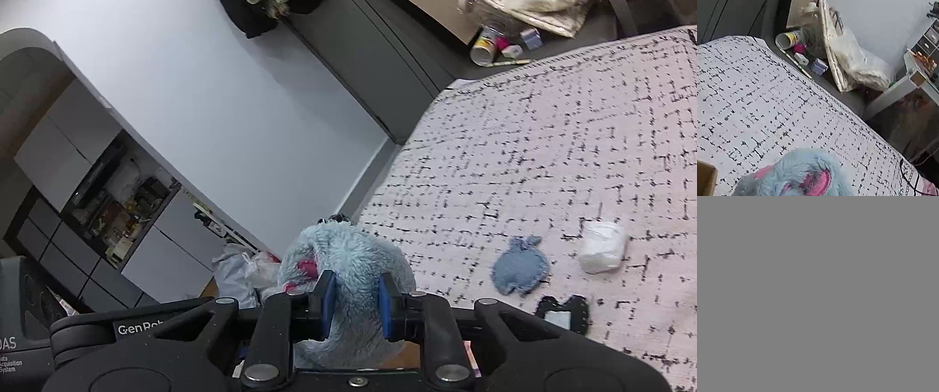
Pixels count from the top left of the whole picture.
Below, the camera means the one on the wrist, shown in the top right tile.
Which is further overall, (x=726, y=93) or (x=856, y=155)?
(x=856, y=155)

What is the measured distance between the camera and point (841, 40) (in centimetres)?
90.9

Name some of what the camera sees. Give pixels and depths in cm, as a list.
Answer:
- fluffy blue plush (792, 186): 14.6 cm
- bed (714, 101): 45.2 cm

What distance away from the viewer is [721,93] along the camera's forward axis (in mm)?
487

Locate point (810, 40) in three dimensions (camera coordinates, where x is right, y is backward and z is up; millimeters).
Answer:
(-22, -929, 215)

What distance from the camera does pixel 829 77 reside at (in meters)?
0.902

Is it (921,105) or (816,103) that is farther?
(921,105)

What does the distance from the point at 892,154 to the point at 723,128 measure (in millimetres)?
469

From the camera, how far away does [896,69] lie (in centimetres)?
110.5

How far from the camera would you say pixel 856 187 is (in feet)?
1.658

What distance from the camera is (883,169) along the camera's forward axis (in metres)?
0.606

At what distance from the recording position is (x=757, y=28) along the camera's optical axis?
1265mm

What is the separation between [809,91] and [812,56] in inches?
10.78

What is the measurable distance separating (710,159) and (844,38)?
70.6 cm

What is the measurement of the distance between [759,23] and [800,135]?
0.900m

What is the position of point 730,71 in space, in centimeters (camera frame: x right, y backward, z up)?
(-19.5, -55.4, 6.5)

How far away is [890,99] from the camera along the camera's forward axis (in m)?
0.818

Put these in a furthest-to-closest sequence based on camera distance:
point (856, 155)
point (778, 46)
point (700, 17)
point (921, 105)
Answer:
point (700, 17) > point (921, 105) > point (778, 46) > point (856, 155)
